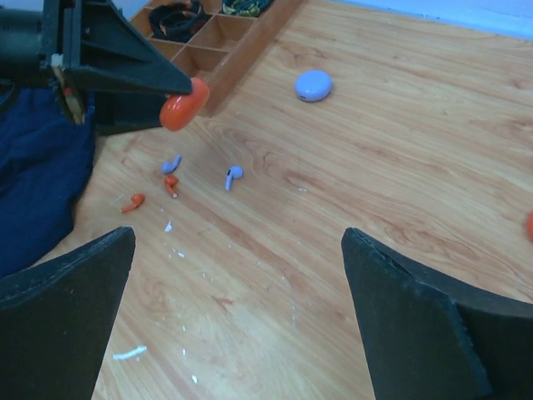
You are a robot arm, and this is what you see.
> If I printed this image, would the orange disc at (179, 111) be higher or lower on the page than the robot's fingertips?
Higher
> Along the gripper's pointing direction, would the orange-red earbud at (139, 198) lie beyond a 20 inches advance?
No
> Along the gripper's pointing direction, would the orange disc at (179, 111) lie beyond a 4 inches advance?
Yes
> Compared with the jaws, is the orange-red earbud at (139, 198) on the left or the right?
Left
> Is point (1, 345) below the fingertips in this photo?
Yes
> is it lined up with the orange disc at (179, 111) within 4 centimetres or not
No
